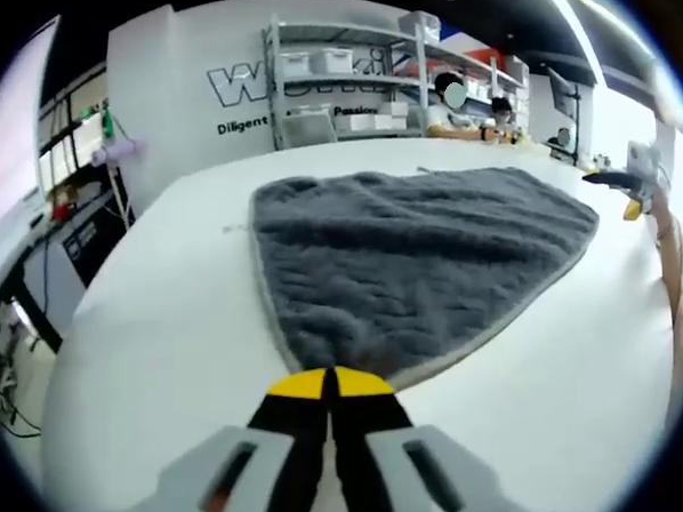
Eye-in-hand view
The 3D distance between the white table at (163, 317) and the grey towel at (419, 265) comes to 0.223 meters.
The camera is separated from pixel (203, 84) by 1.616 meters.
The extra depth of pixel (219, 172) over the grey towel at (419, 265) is 0.480 meters.
